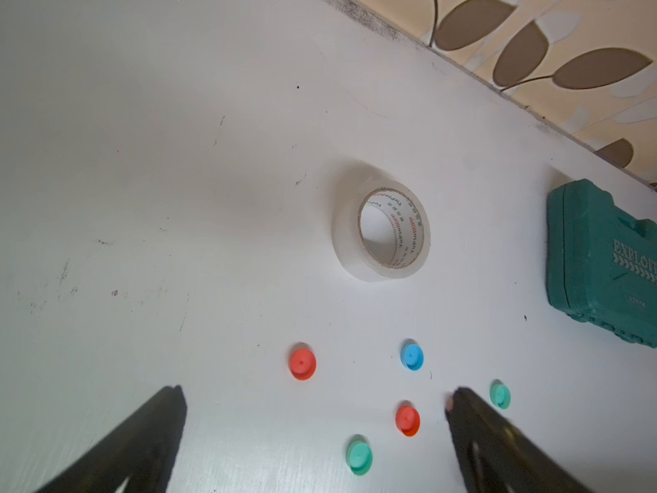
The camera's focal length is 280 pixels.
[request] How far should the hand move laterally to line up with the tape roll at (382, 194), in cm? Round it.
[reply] 7cm right
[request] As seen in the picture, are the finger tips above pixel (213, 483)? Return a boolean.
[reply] true
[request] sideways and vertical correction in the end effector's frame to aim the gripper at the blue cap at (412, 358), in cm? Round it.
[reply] 11cm right; 16cm down
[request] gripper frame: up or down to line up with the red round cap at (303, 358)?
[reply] down
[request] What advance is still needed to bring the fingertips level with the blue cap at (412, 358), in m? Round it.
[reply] approximately 0.16m
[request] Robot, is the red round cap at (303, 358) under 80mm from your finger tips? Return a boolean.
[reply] false
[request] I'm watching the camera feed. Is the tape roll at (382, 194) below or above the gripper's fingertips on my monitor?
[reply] above
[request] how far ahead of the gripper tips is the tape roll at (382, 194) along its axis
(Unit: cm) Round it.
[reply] approximately 23cm
